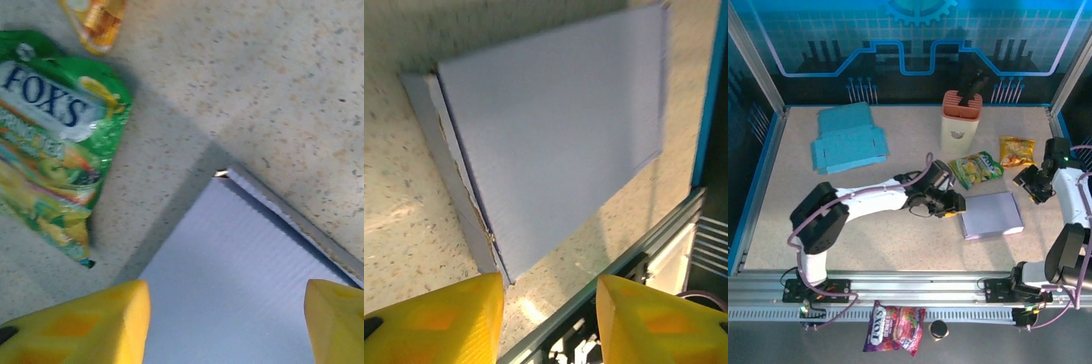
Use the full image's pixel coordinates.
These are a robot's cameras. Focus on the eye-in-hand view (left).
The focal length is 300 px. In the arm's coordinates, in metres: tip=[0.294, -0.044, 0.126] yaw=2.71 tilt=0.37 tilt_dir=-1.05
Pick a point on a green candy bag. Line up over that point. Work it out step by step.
Green candy bag: pixel (47, 144)
Going straight down, the gripper lands at: (270, 211)
Gap right in the picture ≈ -0.153 m
Gap up in the picture ≈ 0.035 m
Picture right, in the arm's axes = (cos(yaw), sin(yaw)) = (cos(2.71), sin(2.71)) = (-0.908, 0.418)
Picture up, in the arm's axes = (-sin(yaw), cos(yaw)) = (-0.418, -0.908)
Move = gap right × picture right + gap up × picture up = -0.153 × (-0.908, 0.418) + 0.035 × (-0.418, -0.908) = (0.124, -0.096) m
New position = tip + move = (0.294, -0.044) + (0.124, -0.096) = (0.418, -0.140) m
Length of the move = √(0.124² + (-0.096)²) = 0.157 m
Lined up to begin with (within 0.02 m)? 0.157 ≥ 0.02, so no
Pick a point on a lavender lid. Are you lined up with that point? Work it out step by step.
Lavender lid: pixel (236, 288)
Going straight down, the gripper lands at: (270, 211)
Gap right in the picture ≈ -0.020 m
Gap up in the picture ≈ -0.055 m
Picture right, in the arm's axes = (cos(yaw), sin(yaw)) = (cos(2.71), sin(2.71)) = (-0.908, 0.418)
Picture up, in the arm's axes = (-sin(yaw), cos(yaw)) = (-0.418, -0.908)
Move = gap right × picture right + gap up × picture up = -0.020 × (-0.908, 0.418) + (-0.055) × (-0.418, -0.908) = (0.041, 0.042) m
New position = tip + move = (0.294, -0.044) + (0.041, 0.042) = (0.335, -0.002) m
Length of the move = √(0.041² + 0.042²) = 0.059 m
Lined up (within 0.02 m)? 0.059 ≥ 0.02, so no
